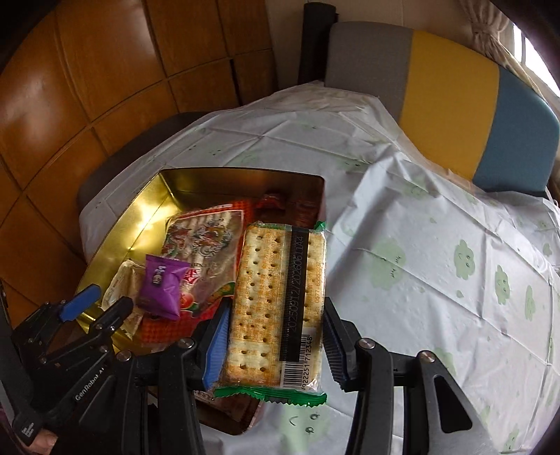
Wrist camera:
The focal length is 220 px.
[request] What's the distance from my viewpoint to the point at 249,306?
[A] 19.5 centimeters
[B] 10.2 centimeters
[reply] [B] 10.2 centimeters
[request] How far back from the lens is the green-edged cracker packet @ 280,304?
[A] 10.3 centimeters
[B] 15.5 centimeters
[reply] [A] 10.3 centimeters
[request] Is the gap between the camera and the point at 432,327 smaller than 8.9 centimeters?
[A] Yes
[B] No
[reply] [B] No
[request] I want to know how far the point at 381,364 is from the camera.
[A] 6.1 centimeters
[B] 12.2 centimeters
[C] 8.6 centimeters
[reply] [A] 6.1 centimeters
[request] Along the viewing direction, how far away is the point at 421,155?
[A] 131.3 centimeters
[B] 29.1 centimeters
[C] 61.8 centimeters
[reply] [C] 61.8 centimeters
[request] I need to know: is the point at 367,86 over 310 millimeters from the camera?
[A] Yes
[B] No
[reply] [A] Yes
